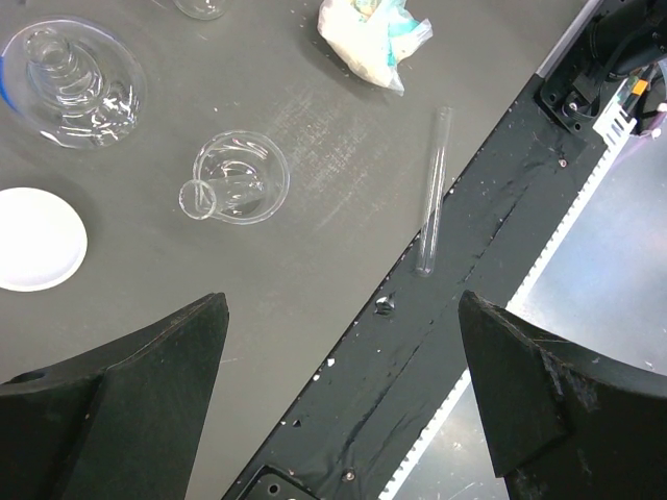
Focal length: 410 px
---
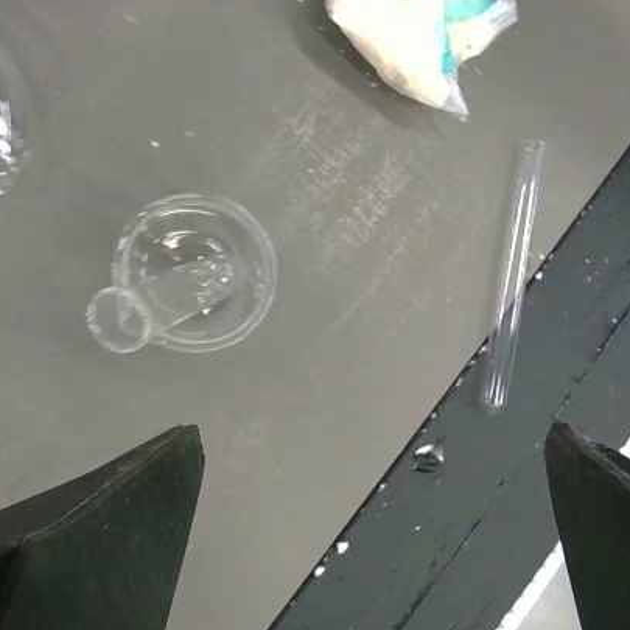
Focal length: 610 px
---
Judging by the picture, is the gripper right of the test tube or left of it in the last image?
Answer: left
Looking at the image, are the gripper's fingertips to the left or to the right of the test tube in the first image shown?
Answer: left
